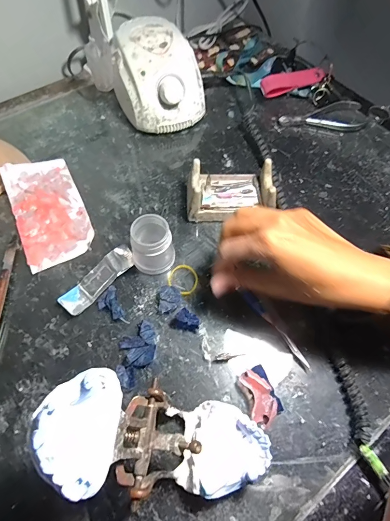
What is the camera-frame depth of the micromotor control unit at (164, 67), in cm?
43.4
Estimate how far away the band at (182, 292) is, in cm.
33.1
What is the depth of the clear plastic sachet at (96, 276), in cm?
32.6
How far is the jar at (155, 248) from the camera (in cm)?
32.4
